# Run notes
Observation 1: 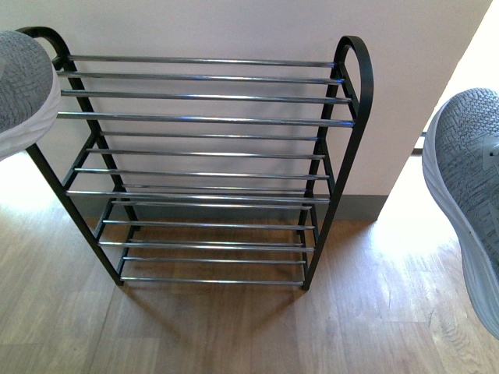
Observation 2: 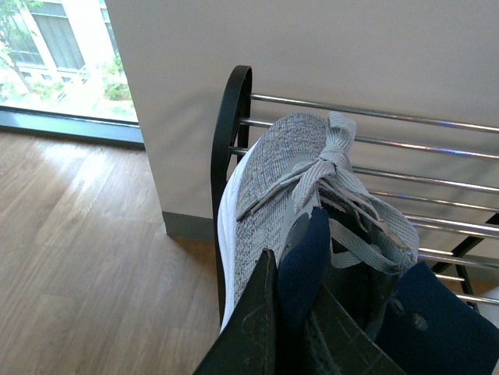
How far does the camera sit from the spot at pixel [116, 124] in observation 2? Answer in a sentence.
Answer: The depth of the spot at pixel [116, 124] in observation 2 is 44.6 inches.
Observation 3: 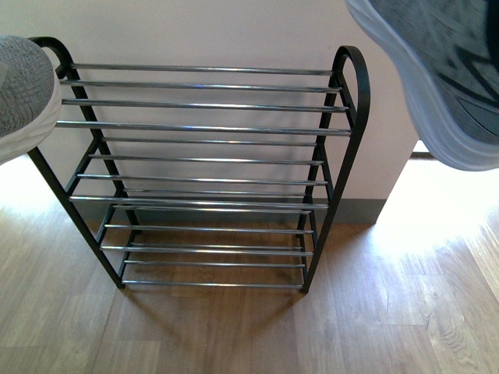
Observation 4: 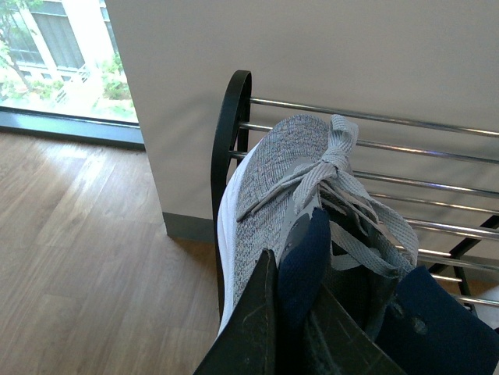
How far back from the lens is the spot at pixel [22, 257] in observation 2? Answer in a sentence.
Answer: The image puts the spot at pixel [22, 257] in observation 2 at a depth of 30.8 inches.
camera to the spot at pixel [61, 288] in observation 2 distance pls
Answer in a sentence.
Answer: The spot at pixel [61, 288] in observation 2 is at a depth of 28.8 inches.
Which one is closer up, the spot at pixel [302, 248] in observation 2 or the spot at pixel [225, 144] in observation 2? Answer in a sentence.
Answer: Between the spot at pixel [302, 248] in observation 2 and the spot at pixel [225, 144] in observation 2, the one closer to the camera is the spot at pixel [302, 248] in observation 2.
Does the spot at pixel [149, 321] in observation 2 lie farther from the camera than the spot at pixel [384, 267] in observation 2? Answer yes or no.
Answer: Yes.
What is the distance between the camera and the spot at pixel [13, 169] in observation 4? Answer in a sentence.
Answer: The spot at pixel [13, 169] in observation 4 appears at a camera distance of 39.2 inches.
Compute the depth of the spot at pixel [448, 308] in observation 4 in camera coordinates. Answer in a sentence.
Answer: The spot at pixel [448, 308] in observation 4 lies at roughly 4.4 inches from the camera.
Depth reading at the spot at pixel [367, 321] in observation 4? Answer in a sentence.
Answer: The spot at pixel [367, 321] in observation 4 appears at a camera distance of 4.8 inches.
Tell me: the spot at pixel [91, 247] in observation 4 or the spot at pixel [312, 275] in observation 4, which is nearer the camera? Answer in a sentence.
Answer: Comparing the spot at pixel [91, 247] in observation 4 and the spot at pixel [312, 275] in observation 4, the smaller distance from the camera belongs to the spot at pixel [312, 275] in observation 4.
